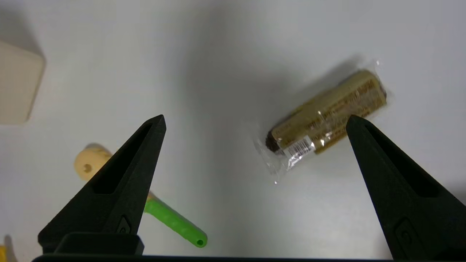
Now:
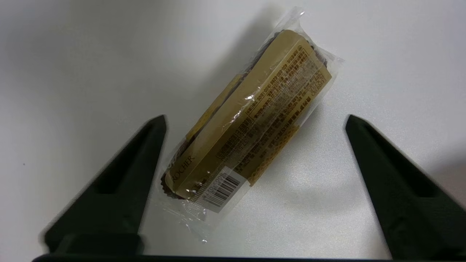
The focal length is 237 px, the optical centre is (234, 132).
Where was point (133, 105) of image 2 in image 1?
[260, 90]
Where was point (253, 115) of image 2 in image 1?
[332, 111]
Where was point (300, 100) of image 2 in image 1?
[363, 111]
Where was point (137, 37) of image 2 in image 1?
[275, 54]
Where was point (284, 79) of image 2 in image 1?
[357, 96]
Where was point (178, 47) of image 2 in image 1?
[296, 65]
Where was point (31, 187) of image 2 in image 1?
[190, 119]
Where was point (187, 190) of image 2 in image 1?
[283, 139]
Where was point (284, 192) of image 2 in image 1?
[335, 168]
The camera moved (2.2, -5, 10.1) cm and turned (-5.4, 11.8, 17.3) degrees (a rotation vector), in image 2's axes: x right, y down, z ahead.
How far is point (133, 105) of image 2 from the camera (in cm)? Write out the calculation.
Match in image 1: (260, 90)
Lens distortion: small
Without the rotation = (260, 90) rotated by (5.4, -11.8, -17.3) degrees = (194, 68)
Disparity in x = 194 - 133 = 61 px
Pixels from centre = 194 - 234 = -40 px
Depth = (focal length * move right - pixels from centre * move ahead) / disparity = (237 * 2.2 - (-40) * 10.1) / 61 = (521.4 - (-404)) / 61 = 925.4 / 61 = 15.2 cm
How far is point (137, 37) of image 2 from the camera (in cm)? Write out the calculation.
Match in image 1: (275, 54)
Lens distortion: small
Without the rotation = (275, 54) rotated by (5.4, -11.8, -17.3) degrees = (198, 27)
Disparity in x = 198 - 137 = 61 px
Pixels from centre = 198 - 234 = -36 px
Depth = (focal length * move right - pixels from centre * move ahead) / disparity = (237 * 2.2 - (-36) * 10.1) / 61 = (521.4 - (-363.6)) / 61 = 885 / 61 = 14.5 cm
